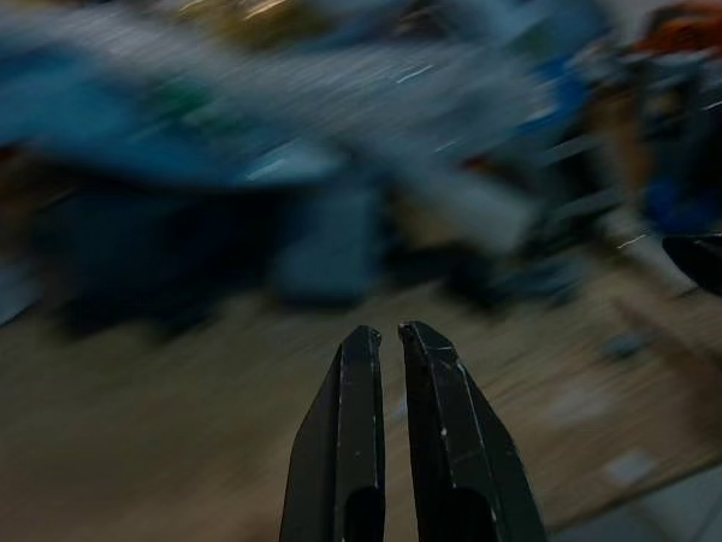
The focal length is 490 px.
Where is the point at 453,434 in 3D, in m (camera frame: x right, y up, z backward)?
(0.014, -0.024, -0.073)

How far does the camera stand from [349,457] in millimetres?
69

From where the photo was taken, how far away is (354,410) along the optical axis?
3.10 inches

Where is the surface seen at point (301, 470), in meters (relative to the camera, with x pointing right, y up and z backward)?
(-0.009, -0.029, -0.071)

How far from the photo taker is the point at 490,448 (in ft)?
0.23

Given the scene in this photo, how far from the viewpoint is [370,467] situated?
0.216 ft

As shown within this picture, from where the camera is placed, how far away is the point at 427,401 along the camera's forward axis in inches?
3.24

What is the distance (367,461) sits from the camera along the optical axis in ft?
0.22

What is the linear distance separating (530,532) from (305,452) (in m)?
0.03

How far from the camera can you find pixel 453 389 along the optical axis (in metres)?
0.08

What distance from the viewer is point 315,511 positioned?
0.207ft

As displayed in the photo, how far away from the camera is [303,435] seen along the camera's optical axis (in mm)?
77

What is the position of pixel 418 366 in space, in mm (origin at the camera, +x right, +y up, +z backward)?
(11, -18, -90)

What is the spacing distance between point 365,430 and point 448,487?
0.57 inches
